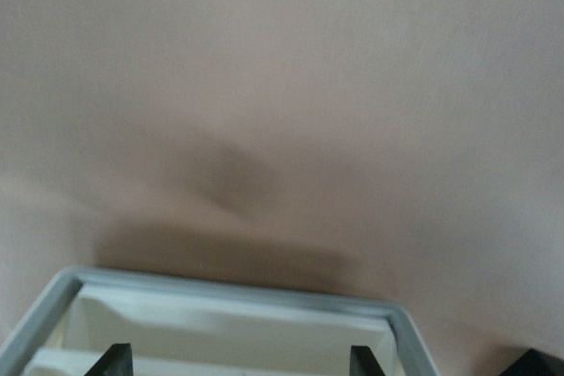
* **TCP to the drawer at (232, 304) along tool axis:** 12.3 cm
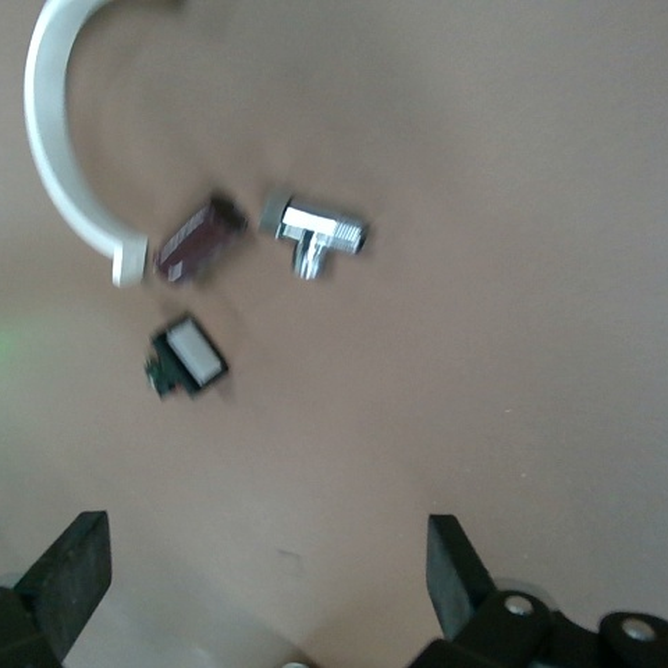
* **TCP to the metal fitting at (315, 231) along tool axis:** 14.1 cm
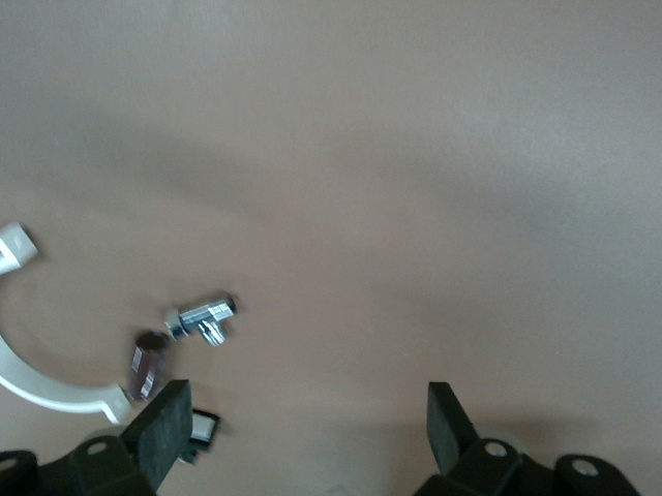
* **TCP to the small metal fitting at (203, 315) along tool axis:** 18.1 cm
